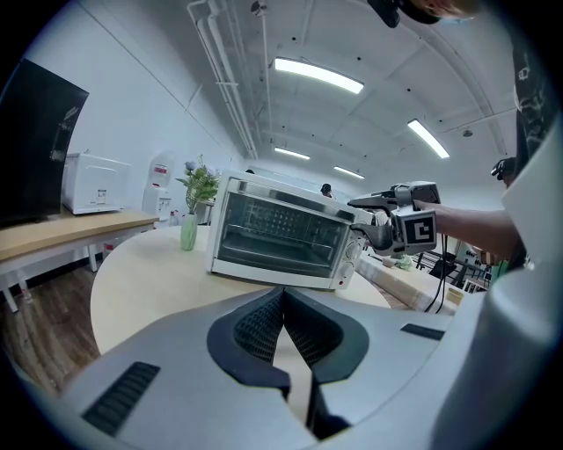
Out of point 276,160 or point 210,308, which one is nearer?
point 210,308

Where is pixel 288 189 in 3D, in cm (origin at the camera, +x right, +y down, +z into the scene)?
(1.1, -8.0, 30.7)

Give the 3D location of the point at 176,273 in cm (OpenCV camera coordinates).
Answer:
(-29.4, 13.9, 29.3)

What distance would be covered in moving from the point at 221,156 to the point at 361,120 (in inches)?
170.62

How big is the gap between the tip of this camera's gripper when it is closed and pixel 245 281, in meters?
0.307

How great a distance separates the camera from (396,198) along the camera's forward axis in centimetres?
20.9

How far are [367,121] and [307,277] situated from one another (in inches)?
190.28

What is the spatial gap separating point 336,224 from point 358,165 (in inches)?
264.21

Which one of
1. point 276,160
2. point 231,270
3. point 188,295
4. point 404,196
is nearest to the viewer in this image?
point 404,196

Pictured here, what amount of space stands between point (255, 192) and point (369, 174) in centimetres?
742.2

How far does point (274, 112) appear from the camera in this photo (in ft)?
11.989

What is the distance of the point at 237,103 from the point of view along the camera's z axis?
226.7 cm

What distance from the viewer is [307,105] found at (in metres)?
3.095

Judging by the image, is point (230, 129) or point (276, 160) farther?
point (276, 160)

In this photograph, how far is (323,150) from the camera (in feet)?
17.706

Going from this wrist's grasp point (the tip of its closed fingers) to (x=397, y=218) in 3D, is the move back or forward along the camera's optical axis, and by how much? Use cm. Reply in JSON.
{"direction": "forward", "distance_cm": 7.2}

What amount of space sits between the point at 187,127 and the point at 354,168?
6.380 m

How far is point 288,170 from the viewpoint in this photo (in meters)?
5.706

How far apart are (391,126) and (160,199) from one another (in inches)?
225.26

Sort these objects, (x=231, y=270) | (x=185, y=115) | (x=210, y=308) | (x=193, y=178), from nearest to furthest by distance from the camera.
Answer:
(x=210, y=308) → (x=231, y=270) → (x=193, y=178) → (x=185, y=115)

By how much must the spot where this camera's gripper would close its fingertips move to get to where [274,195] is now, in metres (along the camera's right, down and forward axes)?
(-0.028, -0.119, 0.197)

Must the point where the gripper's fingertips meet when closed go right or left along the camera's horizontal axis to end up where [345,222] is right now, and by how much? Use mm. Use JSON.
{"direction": "right", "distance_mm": 163}

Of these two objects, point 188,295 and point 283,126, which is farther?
point 283,126

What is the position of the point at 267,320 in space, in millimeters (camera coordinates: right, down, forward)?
(-11, 69, 82)

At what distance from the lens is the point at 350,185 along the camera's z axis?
5882mm

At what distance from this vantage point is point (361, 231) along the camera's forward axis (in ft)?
0.920

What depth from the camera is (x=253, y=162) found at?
18.475 feet
